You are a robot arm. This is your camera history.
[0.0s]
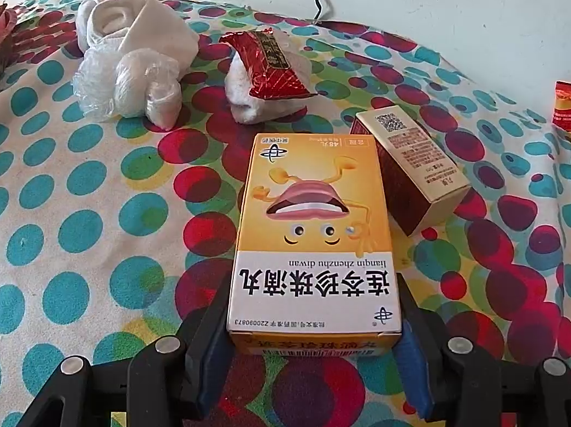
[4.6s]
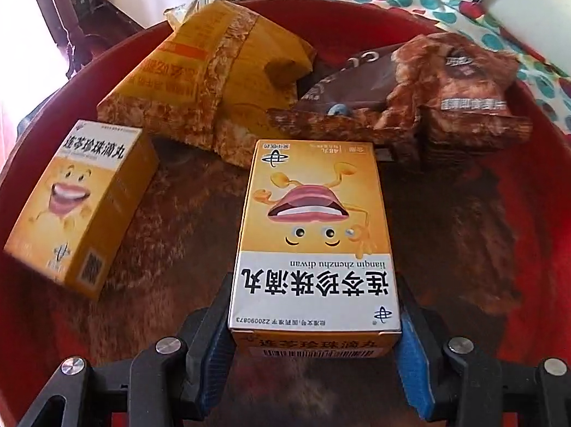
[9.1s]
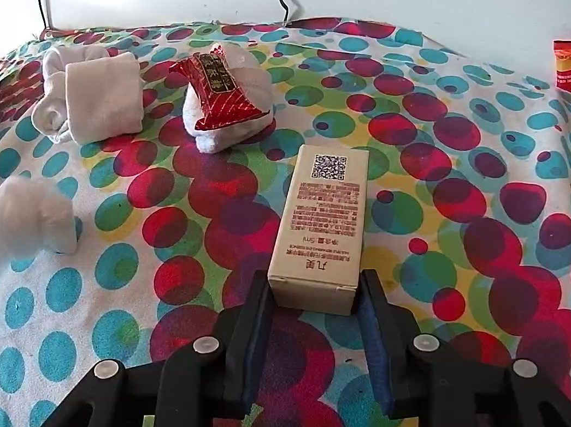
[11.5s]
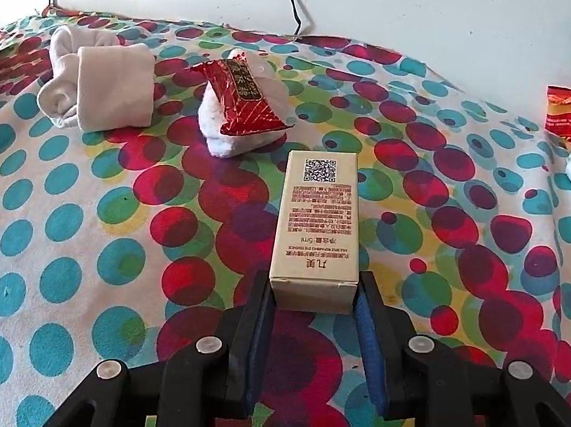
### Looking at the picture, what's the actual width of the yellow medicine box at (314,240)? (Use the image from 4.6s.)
Looks like 0.050 m.

